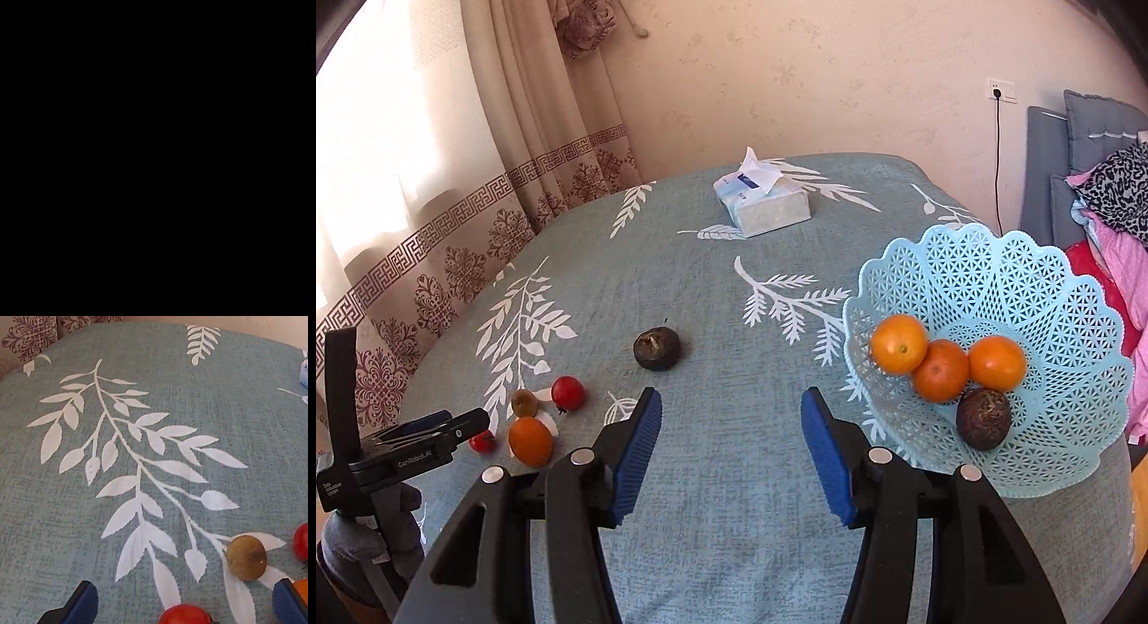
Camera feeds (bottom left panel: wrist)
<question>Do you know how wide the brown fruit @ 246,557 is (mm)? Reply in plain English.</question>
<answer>The width of the brown fruit @ 246,557 is 24 mm.</answer>
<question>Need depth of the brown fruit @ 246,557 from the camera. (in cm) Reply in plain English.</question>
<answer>From where the picture was taken, the brown fruit @ 246,557 is about 15 cm away.</answer>
